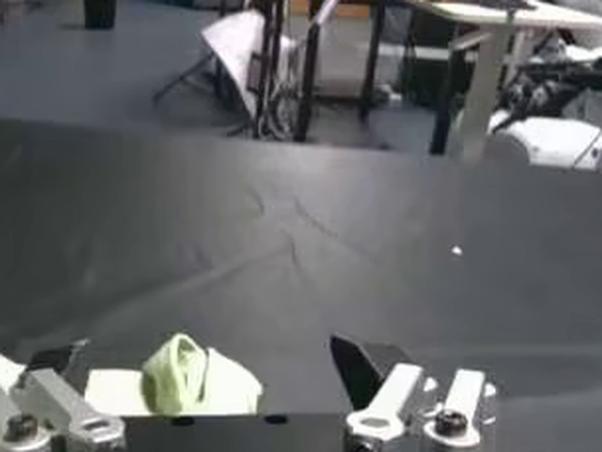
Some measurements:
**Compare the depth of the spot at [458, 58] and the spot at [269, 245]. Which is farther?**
spot at [458, 58]

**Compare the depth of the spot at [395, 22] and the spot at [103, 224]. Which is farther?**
spot at [395, 22]

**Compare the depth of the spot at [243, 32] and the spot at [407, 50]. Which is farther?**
spot at [407, 50]

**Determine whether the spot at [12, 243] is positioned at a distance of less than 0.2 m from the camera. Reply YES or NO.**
NO.

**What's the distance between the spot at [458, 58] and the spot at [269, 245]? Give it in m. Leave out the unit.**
1.97

